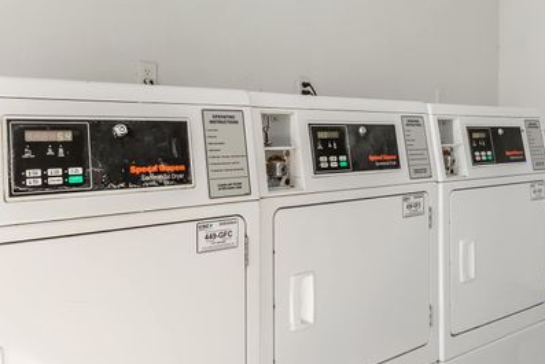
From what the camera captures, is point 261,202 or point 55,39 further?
point 55,39

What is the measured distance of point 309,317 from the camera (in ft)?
5.06

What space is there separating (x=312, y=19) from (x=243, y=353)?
193 centimetres

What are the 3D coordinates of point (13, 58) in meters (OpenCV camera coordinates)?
(-0.97, -0.46, 1.91)

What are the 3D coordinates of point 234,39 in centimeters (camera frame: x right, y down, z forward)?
(-18, -70, 243)

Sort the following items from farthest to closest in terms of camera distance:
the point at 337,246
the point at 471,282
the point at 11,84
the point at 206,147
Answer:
the point at 471,282 > the point at 337,246 > the point at 206,147 > the point at 11,84

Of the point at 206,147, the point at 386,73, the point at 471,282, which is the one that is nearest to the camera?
the point at 206,147

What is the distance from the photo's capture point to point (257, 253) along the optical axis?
56.1 inches

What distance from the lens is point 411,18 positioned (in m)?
3.21

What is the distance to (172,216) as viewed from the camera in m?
1.27

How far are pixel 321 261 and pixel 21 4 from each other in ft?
4.84

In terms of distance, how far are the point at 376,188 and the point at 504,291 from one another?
879mm

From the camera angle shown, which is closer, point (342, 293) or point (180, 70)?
point (342, 293)

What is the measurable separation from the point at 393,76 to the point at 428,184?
1445mm

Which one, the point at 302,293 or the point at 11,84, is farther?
the point at 302,293

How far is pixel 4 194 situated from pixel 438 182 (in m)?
1.45

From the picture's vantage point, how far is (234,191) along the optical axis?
1369 millimetres

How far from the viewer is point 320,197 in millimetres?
1572

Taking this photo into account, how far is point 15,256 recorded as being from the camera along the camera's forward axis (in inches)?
42.2

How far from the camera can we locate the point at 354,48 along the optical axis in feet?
9.56

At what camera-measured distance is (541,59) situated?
3701 mm

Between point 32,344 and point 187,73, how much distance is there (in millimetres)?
1485

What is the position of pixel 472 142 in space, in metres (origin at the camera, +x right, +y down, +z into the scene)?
(0.83, -0.16, 1.99)
